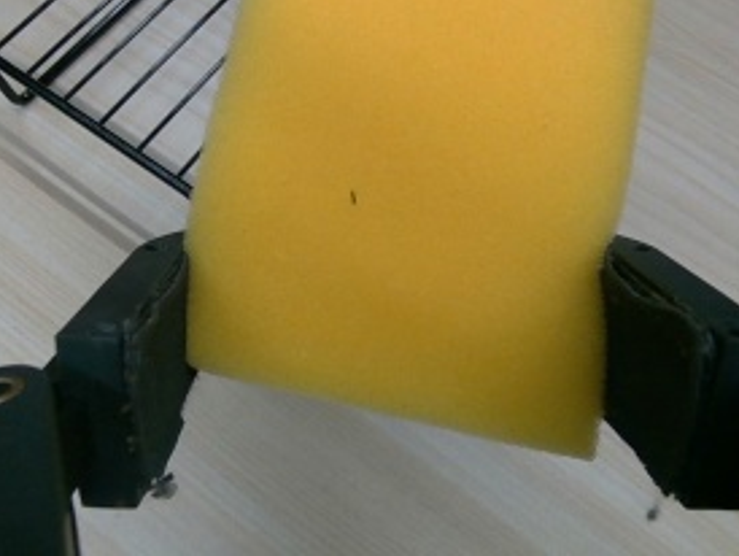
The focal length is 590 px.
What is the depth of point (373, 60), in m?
0.092
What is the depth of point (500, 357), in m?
0.089
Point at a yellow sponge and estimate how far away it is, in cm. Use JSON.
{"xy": [416, 160], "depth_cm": 9.1}
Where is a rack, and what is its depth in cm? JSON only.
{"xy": [114, 41], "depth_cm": 26.2}
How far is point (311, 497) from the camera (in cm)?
20.2
